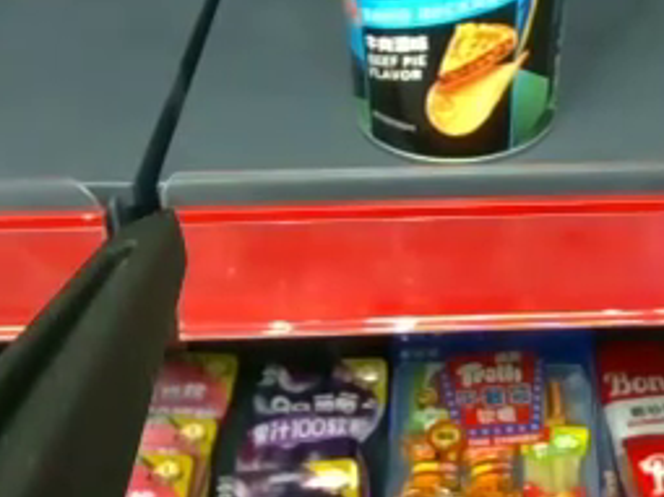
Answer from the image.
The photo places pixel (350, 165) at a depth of 24.0 cm.
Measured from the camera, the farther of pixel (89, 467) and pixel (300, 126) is pixel (300, 126).
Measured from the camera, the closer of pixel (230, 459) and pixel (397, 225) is pixel (397, 225).
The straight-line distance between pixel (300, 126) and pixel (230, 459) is 41.7 cm.
